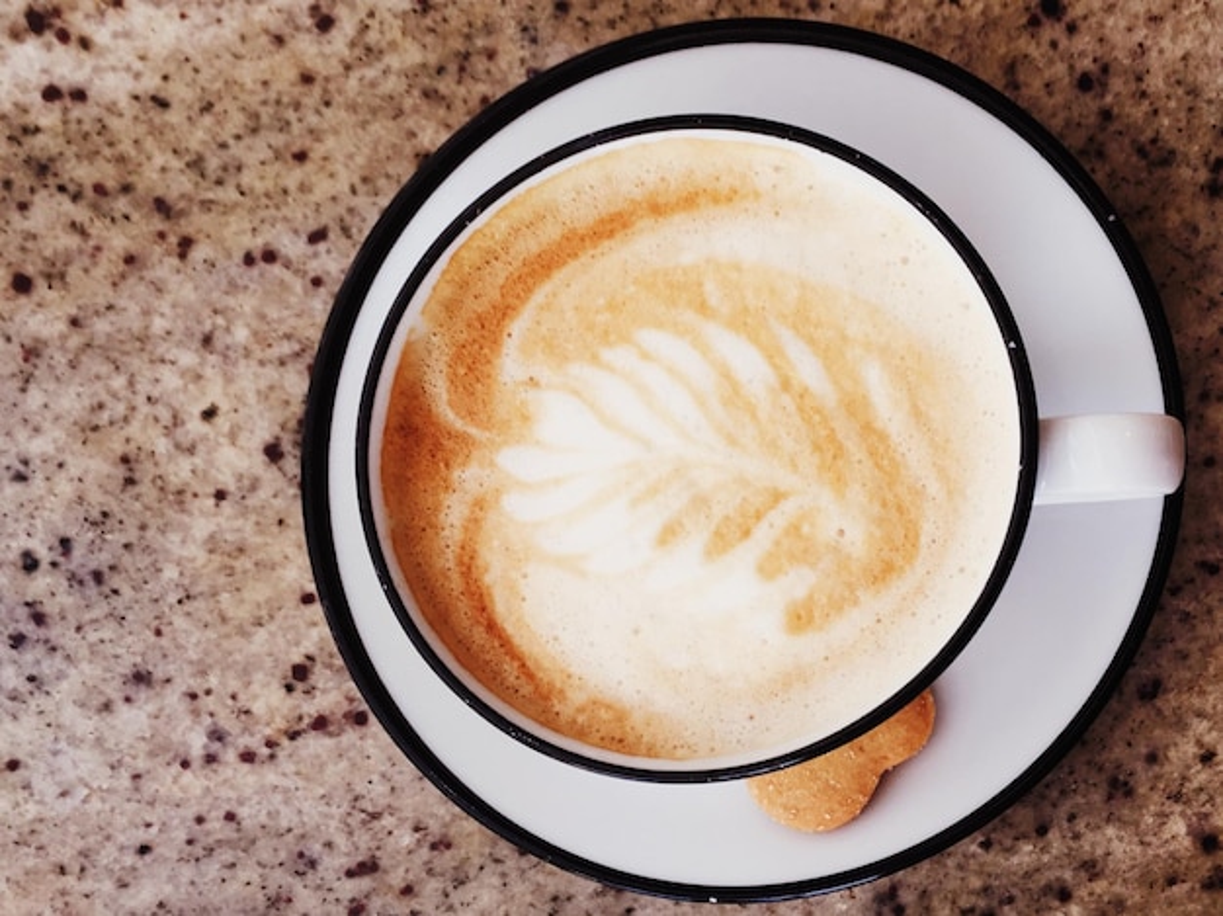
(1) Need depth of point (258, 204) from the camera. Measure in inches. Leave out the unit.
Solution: 14.0
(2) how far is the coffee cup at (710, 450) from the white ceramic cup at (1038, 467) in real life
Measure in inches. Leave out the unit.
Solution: 2.1
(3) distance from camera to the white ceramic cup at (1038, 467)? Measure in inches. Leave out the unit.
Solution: 11.5
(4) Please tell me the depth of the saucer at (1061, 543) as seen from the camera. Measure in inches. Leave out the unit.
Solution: 12.9
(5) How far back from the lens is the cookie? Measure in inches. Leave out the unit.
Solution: 13.2
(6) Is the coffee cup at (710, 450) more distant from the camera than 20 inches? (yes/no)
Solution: no
